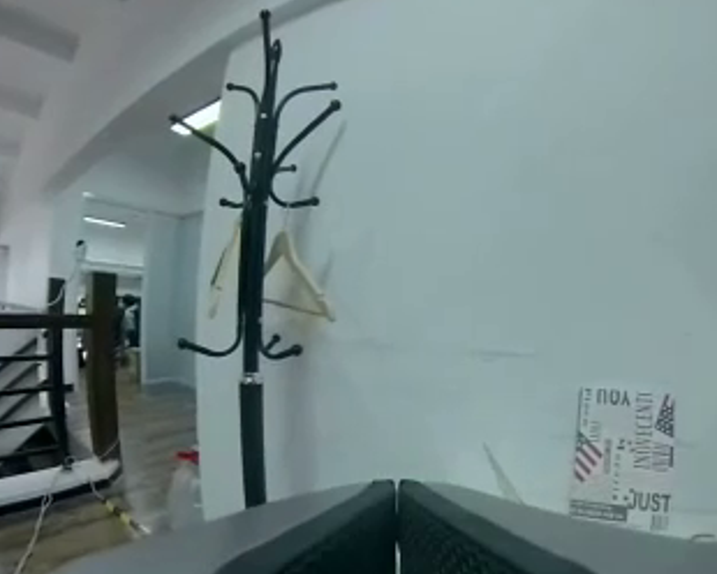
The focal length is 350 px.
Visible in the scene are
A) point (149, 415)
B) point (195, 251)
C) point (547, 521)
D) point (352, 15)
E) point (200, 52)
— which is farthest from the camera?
point (195, 251)

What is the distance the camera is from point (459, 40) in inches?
30.17

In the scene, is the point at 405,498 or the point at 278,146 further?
the point at 278,146

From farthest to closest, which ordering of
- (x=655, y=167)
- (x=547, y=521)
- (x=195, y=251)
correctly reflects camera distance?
1. (x=195, y=251)
2. (x=655, y=167)
3. (x=547, y=521)

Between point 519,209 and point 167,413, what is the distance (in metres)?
3.622

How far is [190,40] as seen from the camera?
1.400 metres

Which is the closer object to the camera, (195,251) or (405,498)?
(405,498)

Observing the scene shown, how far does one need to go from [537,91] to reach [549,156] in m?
0.163

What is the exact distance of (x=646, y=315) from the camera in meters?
0.521

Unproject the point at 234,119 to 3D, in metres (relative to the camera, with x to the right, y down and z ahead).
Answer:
(-0.445, -0.597, 1.166)

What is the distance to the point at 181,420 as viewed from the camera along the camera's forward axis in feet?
9.888

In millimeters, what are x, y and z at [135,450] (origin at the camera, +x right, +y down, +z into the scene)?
(-1676, 1179, 2233)

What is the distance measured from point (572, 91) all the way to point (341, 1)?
824 mm

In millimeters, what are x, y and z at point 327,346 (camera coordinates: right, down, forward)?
(-81, 150, 883)

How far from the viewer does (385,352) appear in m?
0.795

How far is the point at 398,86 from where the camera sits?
0.841m

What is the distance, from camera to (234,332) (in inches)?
41.44

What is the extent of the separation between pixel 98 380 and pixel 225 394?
53.75 inches

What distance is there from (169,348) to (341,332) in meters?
4.348

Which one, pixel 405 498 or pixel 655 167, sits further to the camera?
pixel 655 167

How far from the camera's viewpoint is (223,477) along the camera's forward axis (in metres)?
1.065

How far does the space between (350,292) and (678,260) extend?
28.05 inches

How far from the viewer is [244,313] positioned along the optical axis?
704mm
